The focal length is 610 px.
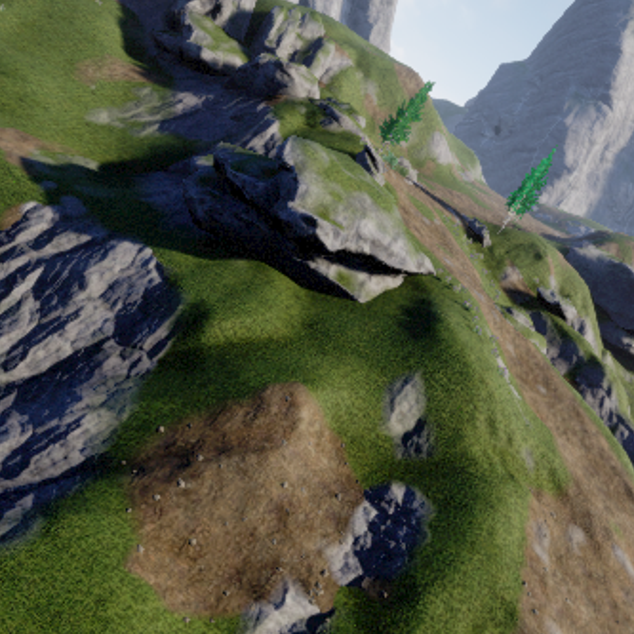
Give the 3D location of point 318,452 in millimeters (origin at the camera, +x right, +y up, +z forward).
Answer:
(220, -5660, 27825)

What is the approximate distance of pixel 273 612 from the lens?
847 inches

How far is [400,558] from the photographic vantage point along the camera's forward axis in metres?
24.3

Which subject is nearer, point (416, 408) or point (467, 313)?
point (416, 408)

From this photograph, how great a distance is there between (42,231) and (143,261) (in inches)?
249

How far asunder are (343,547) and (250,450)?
5.15m

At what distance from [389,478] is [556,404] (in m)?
16.7

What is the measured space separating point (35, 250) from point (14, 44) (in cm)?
2724

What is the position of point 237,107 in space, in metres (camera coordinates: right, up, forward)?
(-7.12, 19.05, 53.57)

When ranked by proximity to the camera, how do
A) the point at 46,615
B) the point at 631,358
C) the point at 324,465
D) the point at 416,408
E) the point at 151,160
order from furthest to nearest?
the point at 631,358 → the point at 151,160 → the point at 416,408 → the point at 324,465 → the point at 46,615

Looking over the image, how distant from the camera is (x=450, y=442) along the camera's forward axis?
30337 mm

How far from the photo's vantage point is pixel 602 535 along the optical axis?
3059cm

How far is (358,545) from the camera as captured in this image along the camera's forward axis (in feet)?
81.5

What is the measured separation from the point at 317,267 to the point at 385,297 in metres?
4.69

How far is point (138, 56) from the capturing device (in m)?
59.7

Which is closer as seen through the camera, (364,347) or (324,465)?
(324,465)

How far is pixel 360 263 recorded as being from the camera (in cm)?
3794

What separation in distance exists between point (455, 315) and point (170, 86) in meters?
36.8

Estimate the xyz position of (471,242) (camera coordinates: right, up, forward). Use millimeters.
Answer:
(15296, 7465, 58431)

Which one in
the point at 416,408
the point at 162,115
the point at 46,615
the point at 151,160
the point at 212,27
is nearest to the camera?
the point at 46,615

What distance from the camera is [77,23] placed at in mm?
56221

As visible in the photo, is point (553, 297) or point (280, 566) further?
point (553, 297)

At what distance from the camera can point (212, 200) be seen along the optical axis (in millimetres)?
38212
